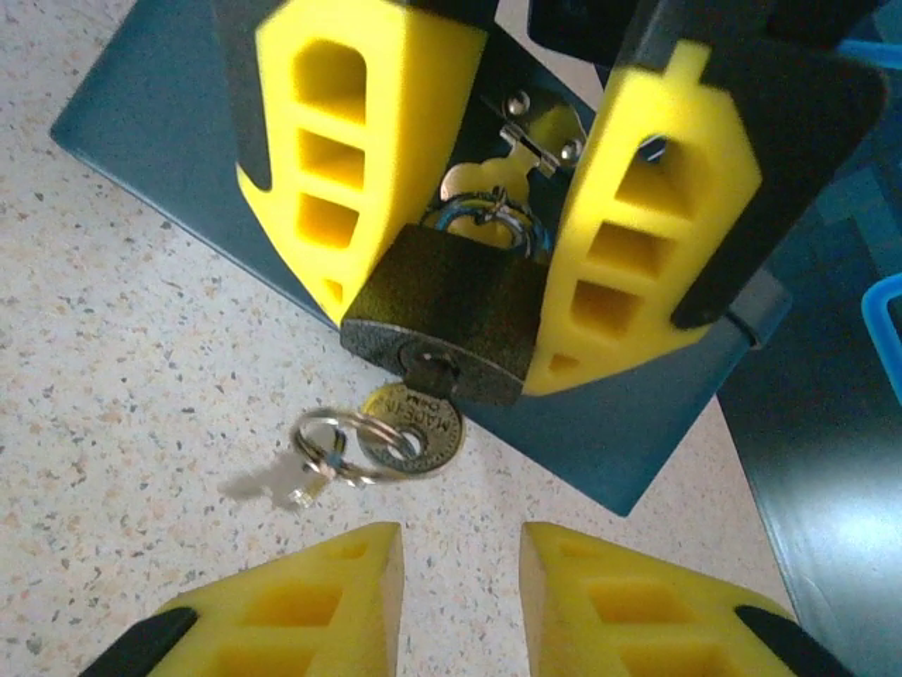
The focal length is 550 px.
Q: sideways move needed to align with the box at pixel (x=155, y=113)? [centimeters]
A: About 6.5cm to the left.
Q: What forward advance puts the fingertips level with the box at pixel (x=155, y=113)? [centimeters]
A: 5.7cm along the approach axis.
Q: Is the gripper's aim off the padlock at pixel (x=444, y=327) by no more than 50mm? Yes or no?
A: yes
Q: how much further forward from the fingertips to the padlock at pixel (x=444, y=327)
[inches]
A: About 0.4in.
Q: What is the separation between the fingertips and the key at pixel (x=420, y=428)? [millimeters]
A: My estimate: 23mm.
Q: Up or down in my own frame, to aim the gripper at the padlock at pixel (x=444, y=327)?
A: Move the gripper up.
